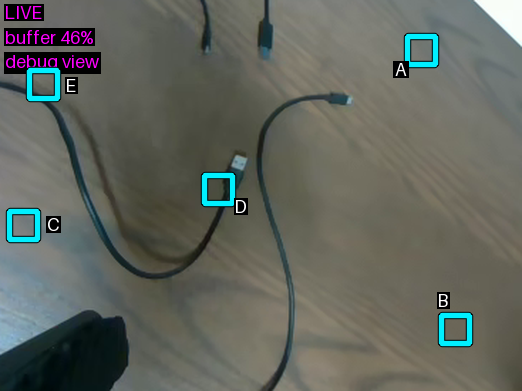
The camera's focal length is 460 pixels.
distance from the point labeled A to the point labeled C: 48.5 centimeters
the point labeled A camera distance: 57.8 centimeters
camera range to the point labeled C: 37.5 centimeters
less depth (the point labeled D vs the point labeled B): The point labeled D
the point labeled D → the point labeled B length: 31.4 centimeters
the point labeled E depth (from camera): 39.9 centimeters
